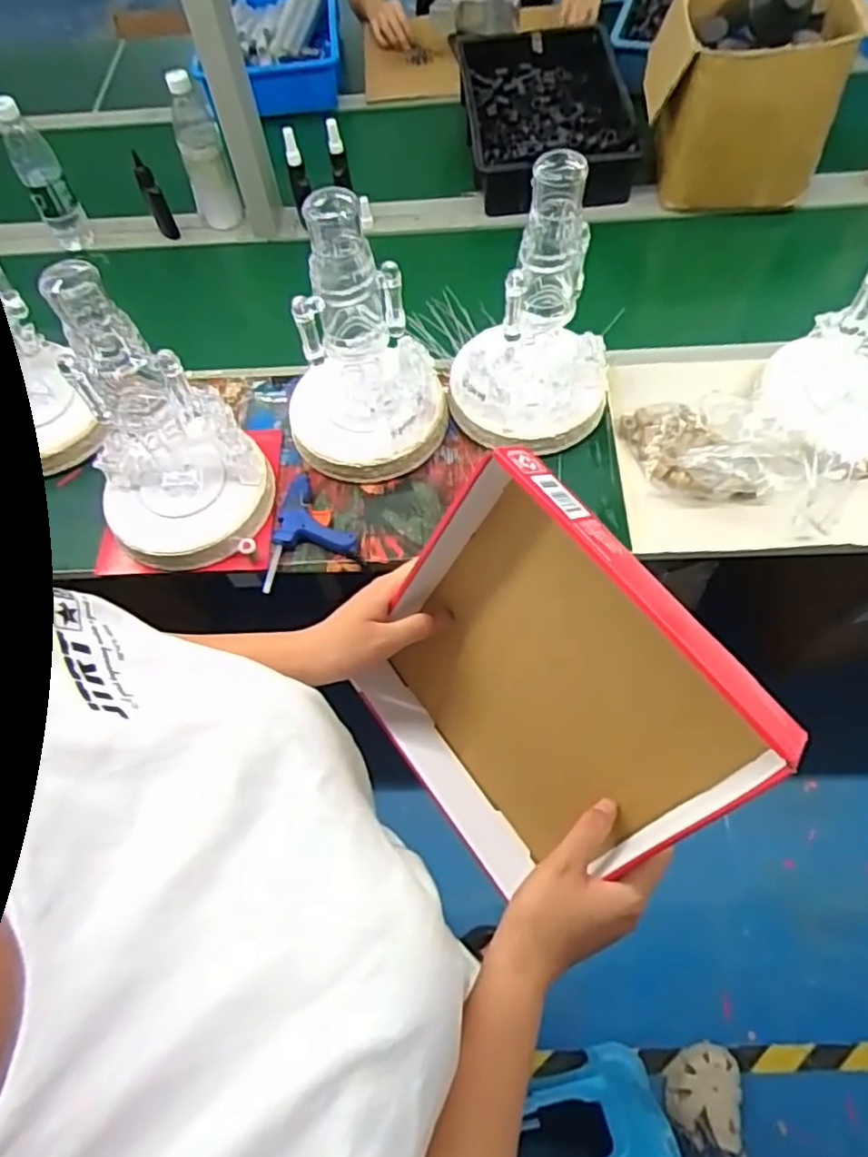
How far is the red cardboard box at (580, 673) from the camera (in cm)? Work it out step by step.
Edge pixels: (486, 453), (797, 769)
Real size: about 29.8 cm
Apparent size = sqrt((797 - 486)^2 + (769 - 453)^2) = 443 px
Focal length: about 700 px
Depth = focal length * real size / apparent size = 700 * 29.8 / 443 = 47.1 cm
